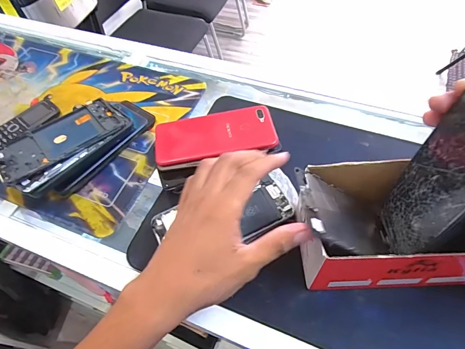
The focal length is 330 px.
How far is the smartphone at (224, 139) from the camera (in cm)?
42.3
